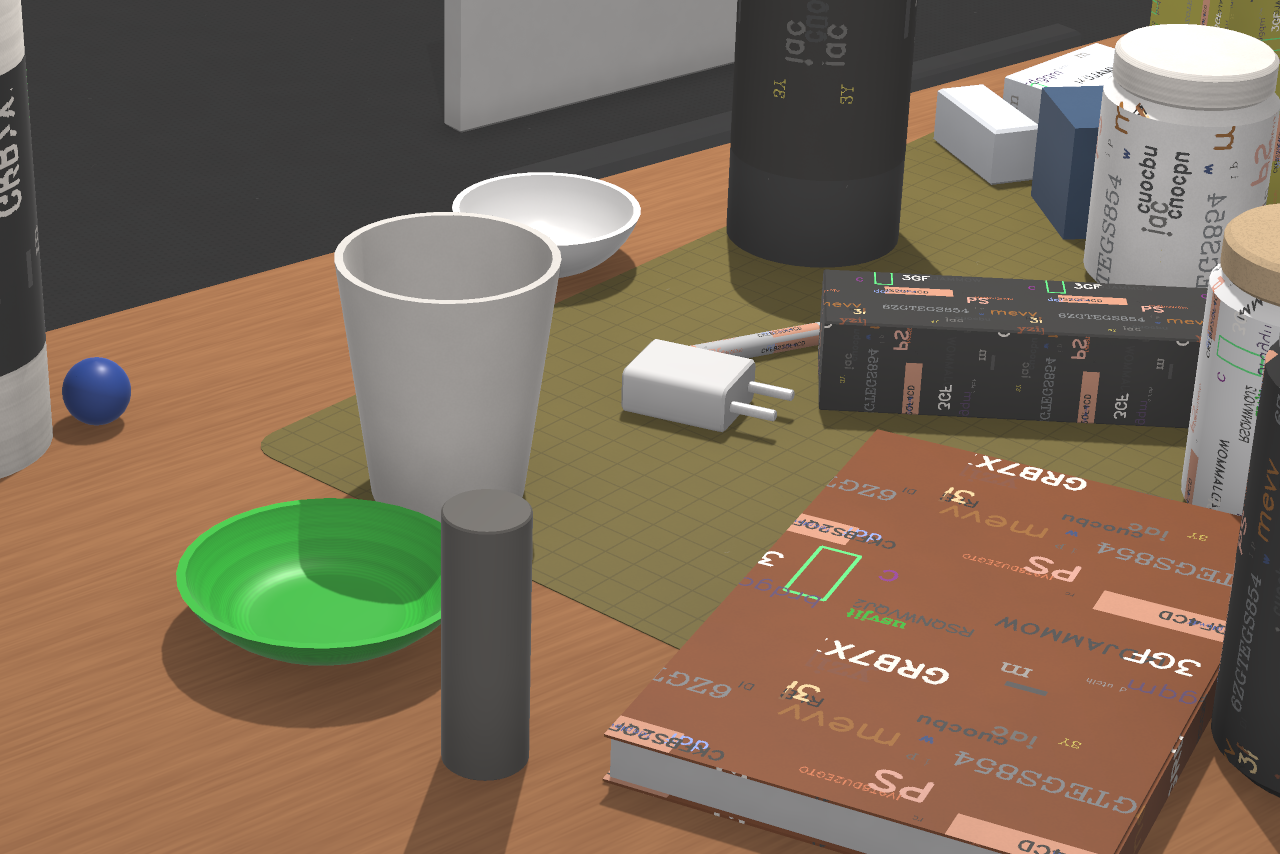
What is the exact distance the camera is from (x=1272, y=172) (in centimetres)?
123.6

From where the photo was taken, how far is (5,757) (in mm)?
847

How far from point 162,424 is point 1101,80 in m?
0.520

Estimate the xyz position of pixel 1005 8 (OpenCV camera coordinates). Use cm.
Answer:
(48.7, -55.7, 370.1)

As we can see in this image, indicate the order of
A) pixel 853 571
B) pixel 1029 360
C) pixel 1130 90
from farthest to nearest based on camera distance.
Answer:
1. pixel 1130 90
2. pixel 1029 360
3. pixel 853 571

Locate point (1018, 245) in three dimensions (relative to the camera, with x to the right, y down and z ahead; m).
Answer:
(0.166, -0.080, 1.220)

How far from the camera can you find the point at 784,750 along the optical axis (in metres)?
0.832

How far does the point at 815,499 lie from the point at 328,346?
0.781 feet

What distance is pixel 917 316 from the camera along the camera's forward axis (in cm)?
106.1

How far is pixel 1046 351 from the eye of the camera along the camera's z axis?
1.055m

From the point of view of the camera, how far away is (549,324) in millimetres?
968

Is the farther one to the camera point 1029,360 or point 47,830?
point 1029,360

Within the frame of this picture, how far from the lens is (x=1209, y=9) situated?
1204 millimetres

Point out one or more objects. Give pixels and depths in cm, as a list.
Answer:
- bowl (317, 580): 93.9 cm

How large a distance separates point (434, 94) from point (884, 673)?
8.337 ft

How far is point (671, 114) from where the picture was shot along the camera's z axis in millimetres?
3312

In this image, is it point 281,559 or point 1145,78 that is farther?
point 1145,78

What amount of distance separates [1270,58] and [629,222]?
272mm
